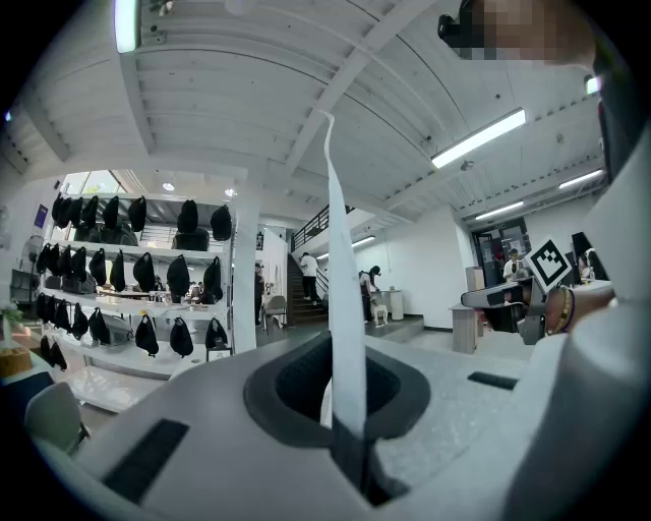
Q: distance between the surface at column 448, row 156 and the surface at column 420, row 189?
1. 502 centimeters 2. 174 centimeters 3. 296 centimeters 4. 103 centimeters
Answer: 4
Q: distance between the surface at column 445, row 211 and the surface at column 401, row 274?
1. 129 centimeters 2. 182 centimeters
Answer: 2
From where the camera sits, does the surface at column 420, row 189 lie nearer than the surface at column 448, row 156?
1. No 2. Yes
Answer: 1
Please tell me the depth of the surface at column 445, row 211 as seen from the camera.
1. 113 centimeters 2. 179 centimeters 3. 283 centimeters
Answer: 3
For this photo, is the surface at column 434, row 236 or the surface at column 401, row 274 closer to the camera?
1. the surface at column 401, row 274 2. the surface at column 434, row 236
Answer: 2
